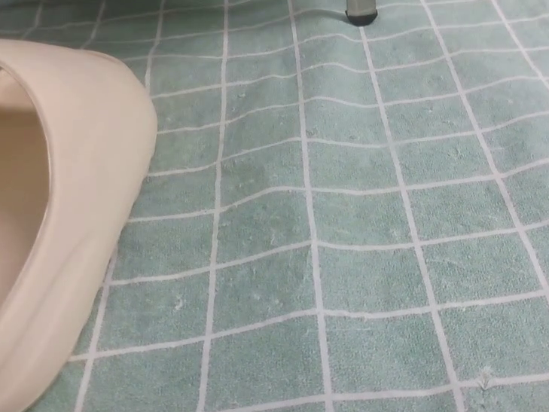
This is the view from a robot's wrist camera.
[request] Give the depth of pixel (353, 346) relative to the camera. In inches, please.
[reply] 10.7
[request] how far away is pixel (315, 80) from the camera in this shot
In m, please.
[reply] 0.425
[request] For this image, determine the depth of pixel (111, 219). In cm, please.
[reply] 32.8
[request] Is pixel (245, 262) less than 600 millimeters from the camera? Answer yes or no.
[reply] yes
